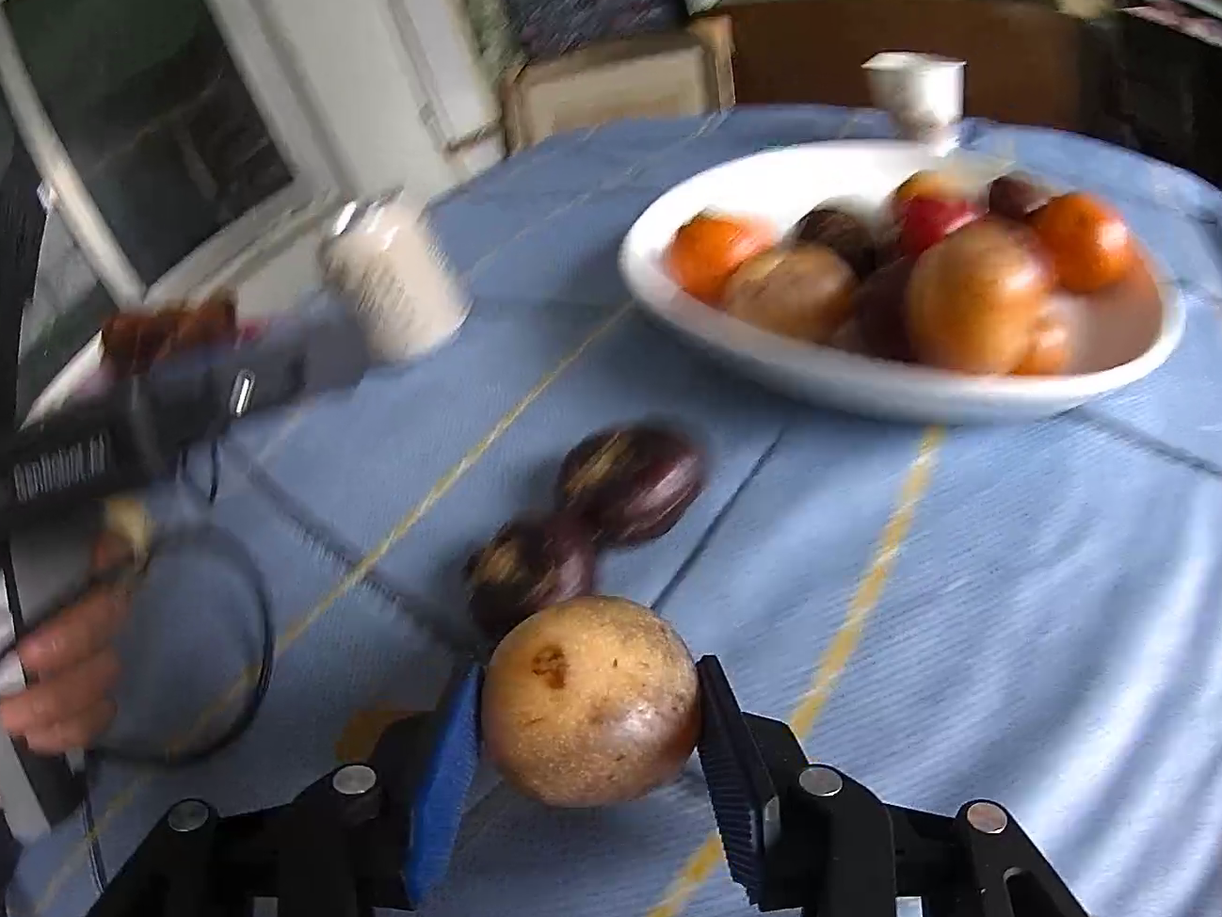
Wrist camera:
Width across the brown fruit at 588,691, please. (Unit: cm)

Best guess: 4.2 centimeters.

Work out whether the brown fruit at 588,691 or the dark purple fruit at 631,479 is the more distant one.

I think the dark purple fruit.

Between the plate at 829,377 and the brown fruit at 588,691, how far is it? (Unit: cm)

Roughly 11.4 centimeters.

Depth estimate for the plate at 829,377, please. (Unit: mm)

Maybe 155 millimeters.

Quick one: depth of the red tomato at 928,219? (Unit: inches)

Maybe 6.2 inches.

